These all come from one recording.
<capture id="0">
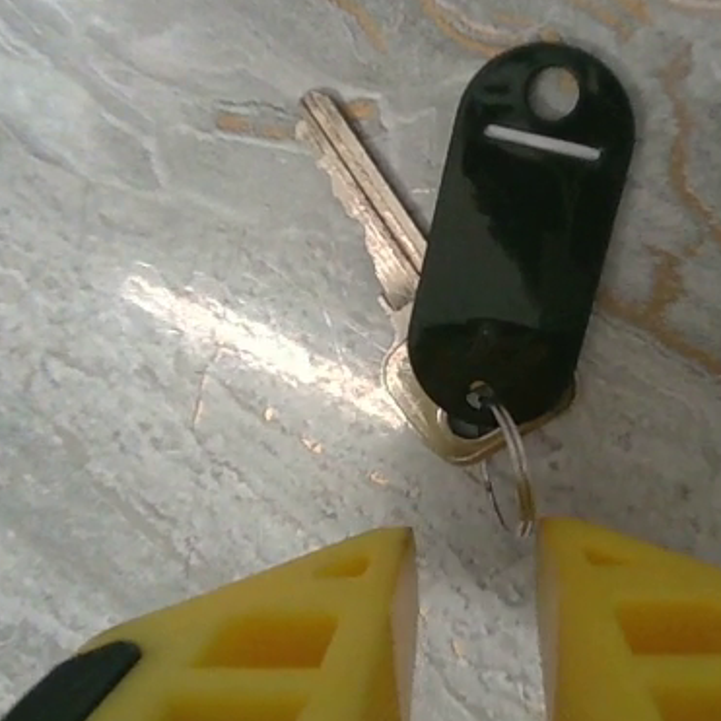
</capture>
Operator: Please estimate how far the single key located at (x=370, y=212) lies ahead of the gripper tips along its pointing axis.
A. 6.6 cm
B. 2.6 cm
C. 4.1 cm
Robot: B
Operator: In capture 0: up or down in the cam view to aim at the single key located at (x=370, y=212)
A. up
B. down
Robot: A
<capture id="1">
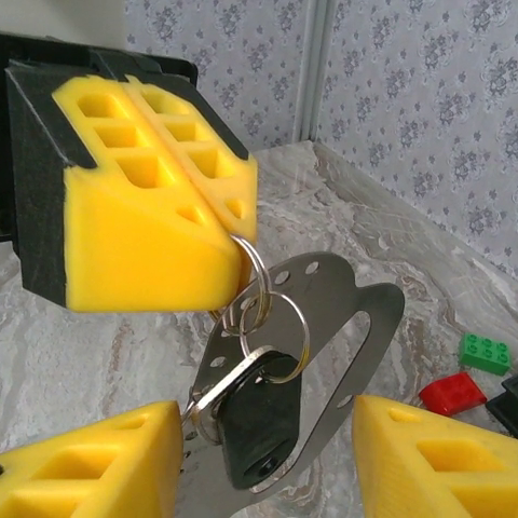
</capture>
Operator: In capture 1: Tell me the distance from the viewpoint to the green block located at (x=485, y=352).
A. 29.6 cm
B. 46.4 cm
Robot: B
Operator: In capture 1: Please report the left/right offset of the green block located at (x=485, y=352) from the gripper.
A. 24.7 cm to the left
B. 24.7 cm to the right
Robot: B
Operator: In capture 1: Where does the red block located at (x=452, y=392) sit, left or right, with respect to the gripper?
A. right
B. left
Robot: A
